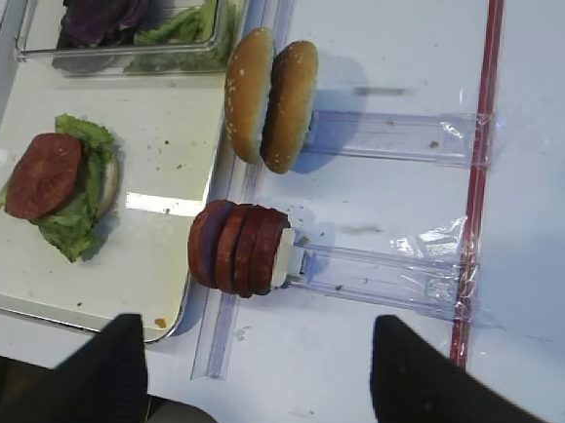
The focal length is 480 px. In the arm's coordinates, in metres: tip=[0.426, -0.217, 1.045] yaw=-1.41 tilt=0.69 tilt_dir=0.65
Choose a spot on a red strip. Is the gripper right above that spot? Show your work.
Red strip: pixel (467, 304)
Going straight down, the gripper lands at: (377, 335)
Offset right in the picture: about 0.060 m
Offset up in the picture: about 0.022 m
Picture right, in the arm's axes = (cos(yaw), sin(yaw)) = (cos(-1.41), sin(-1.41)) = (0.160, -0.987)
Picture up, in the arm's axes = (-sin(yaw), cos(yaw)) = (0.987, 0.160)
Move = offset right * picture right + offset up * picture up = 0.060 * (0.160, -0.987) + 0.022 * (0.987, 0.160) = (0.031, -0.056) m
Goal = tip + move = (0.426, -0.217) + (0.031, -0.056) = (0.457, -0.273) m
Distance to move = sqrt(0.031^2 + (-0.056)^2) = 0.064 m
Lined up (within 0.02 m)? 0.064 >= 0.02, so no
